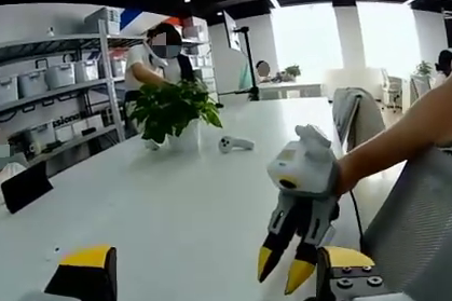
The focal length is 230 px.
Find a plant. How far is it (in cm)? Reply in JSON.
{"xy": [166, 109], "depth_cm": 83.9}
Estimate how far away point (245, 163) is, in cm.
72.9
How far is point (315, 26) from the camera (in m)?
4.769
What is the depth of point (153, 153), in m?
0.982
